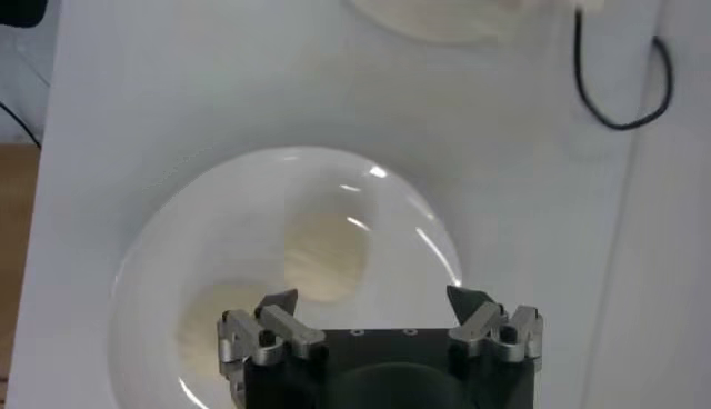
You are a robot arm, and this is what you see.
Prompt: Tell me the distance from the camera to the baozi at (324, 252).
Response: 34.1 centimetres

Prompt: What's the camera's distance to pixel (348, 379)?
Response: 13.4 centimetres

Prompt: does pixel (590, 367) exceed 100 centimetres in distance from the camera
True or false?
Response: false

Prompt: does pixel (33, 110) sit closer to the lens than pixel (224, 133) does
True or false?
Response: false

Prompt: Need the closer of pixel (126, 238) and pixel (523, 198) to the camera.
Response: pixel (126, 238)

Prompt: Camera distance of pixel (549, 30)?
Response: 39.8 centimetres

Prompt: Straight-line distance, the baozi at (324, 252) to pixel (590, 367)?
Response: 37.9 centimetres

